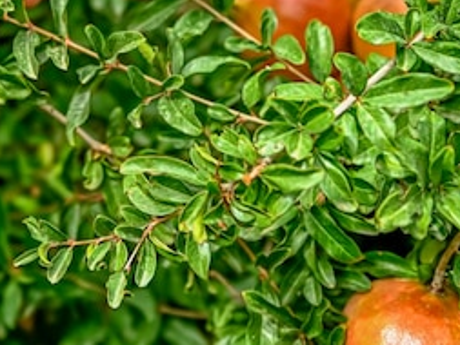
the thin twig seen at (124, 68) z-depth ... 95.8 cm
